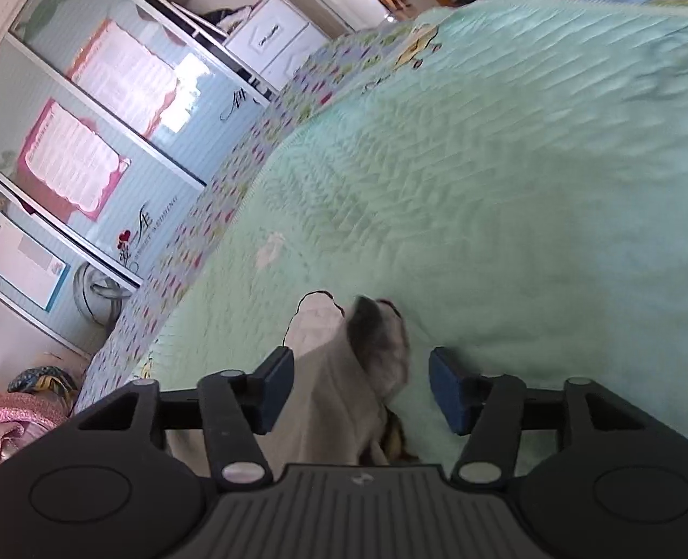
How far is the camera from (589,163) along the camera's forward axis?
13.8 cm

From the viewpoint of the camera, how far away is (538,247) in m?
0.143

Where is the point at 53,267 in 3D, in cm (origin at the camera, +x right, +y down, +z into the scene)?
(-174.5, -5.0, 196.4)

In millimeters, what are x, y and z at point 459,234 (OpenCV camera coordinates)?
(54, -21, 184)

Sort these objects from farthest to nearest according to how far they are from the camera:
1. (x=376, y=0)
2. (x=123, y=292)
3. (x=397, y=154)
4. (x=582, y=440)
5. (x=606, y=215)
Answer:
(x=376, y=0) → (x=123, y=292) → (x=397, y=154) → (x=606, y=215) → (x=582, y=440)

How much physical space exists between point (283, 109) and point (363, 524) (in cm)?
95.4

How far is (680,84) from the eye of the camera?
0.109 meters

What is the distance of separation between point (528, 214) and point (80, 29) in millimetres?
2306

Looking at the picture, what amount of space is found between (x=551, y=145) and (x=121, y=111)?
214.7 cm

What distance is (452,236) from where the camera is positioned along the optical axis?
18.7 cm

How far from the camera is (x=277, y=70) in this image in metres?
1.794

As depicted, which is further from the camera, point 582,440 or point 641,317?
point 641,317

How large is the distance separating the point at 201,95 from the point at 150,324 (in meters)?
1.514

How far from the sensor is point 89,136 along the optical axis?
67.66 inches

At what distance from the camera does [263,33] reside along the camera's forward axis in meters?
1.690

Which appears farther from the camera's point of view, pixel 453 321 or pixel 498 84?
pixel 498 84

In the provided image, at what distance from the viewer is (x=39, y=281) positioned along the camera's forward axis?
197.0 centimetres

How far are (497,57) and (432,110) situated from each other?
62 millimetres

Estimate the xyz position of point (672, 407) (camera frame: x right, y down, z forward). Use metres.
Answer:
(0.086, 0.036, 0.077)

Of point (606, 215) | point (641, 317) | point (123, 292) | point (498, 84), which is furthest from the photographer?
point (123, 292)

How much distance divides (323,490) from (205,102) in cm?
211.6

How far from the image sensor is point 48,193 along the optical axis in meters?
1.774

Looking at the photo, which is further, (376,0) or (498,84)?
(376,0)
